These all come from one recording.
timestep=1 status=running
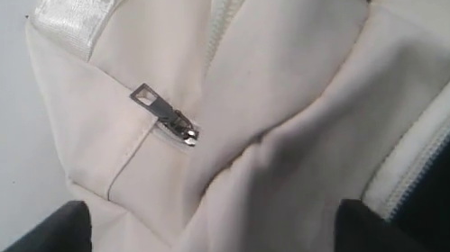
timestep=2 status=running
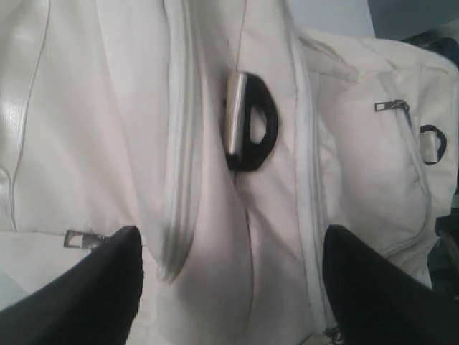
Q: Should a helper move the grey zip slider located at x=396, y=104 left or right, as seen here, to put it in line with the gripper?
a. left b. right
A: a. left
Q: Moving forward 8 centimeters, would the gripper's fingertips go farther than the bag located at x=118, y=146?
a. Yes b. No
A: b. No
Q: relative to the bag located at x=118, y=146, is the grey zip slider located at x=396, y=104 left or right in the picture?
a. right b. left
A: a. right
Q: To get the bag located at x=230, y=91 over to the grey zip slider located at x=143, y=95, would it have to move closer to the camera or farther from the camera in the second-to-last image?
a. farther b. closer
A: a. farther
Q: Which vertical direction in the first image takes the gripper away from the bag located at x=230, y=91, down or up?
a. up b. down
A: b. down
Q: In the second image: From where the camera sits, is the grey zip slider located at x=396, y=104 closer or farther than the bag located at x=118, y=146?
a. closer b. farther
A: b. farther
